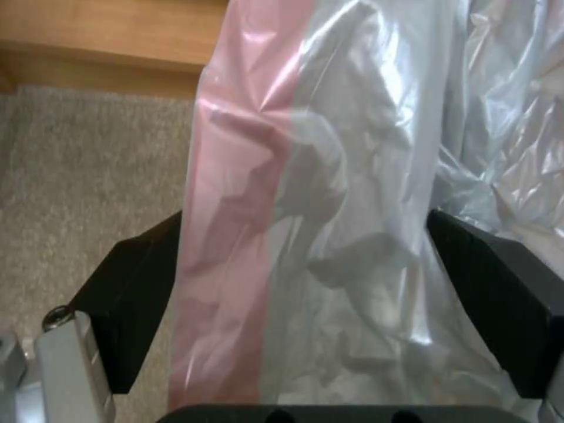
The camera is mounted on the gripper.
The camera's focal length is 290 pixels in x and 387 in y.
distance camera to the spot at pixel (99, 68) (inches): 14.1
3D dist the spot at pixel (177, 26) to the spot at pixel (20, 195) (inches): 9.5
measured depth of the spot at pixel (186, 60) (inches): 14.2
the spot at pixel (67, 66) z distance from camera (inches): 13.9
